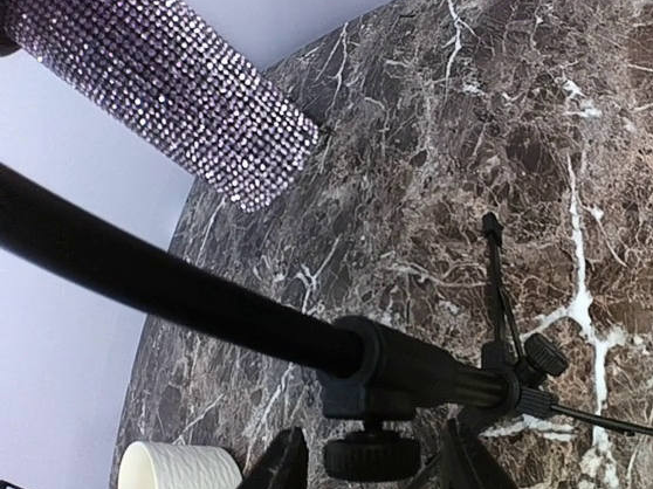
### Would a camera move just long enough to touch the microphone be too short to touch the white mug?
Yes

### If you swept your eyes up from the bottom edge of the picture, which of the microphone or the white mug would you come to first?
The white mug

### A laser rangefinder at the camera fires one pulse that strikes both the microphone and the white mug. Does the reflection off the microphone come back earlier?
Yes

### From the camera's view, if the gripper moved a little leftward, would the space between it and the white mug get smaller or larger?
Smaller

